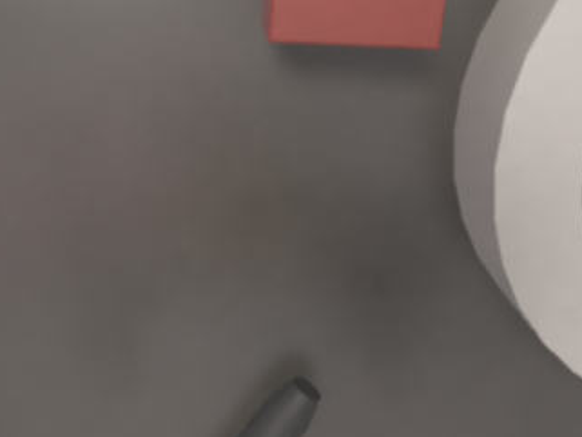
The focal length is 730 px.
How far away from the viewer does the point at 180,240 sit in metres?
0.150

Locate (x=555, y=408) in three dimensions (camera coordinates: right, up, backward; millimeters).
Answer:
(61, -44, -172)

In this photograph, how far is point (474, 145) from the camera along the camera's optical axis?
0.444ft

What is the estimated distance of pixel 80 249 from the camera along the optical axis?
0.490ft

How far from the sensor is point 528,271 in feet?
0.433

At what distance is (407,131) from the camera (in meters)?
0.146

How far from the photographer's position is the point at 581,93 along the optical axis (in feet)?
0.399

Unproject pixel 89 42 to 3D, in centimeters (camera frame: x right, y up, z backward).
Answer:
(-3.8, 3.3, -13.5)

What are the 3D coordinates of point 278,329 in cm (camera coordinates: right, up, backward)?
(-0.3, -2.4, -15.9)

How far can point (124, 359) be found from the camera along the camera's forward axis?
159 millimetres

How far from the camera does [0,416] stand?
0.530ft

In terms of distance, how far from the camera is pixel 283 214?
150 millimetres
